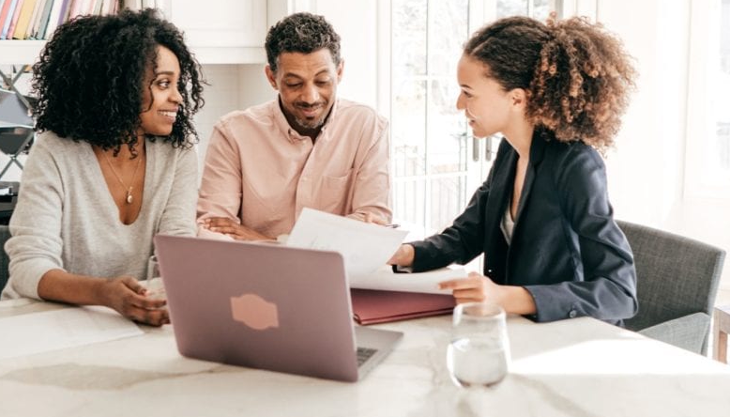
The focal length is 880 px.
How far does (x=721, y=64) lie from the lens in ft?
14.4

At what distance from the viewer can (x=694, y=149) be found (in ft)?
14.6

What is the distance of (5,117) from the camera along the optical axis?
10.4 feet

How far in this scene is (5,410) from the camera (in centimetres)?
115

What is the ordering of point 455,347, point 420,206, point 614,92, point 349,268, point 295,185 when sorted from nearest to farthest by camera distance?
1. point 455,347
2. point 349,268
3. point 614,92
4. point 295,185
5. point 420,206

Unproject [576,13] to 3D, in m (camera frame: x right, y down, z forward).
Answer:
(1.00, -0.92, 4.14)

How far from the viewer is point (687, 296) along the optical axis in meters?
1.91

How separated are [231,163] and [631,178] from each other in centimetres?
248

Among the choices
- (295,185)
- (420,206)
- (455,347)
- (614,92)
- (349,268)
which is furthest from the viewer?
(420,206)

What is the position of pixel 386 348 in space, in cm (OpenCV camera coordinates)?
(3, 22, 136)

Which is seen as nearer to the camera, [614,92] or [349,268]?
[349,268]

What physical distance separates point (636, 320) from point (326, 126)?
1043 mm

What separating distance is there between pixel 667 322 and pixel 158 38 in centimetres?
132

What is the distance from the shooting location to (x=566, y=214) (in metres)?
1.77

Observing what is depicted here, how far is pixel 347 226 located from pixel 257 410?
432 mm

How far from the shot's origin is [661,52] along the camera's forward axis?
4281mm

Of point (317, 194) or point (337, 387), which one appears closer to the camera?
point (337, 387)

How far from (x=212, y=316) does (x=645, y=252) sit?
44.8 inches

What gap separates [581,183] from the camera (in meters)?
1.73

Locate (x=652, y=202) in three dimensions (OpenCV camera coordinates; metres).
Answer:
(1.43, -0.03, 4.37)

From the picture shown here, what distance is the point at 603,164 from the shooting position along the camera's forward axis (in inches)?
71.5

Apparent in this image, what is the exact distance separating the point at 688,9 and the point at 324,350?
374 centimetres

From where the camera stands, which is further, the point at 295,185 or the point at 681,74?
the point at 681,74
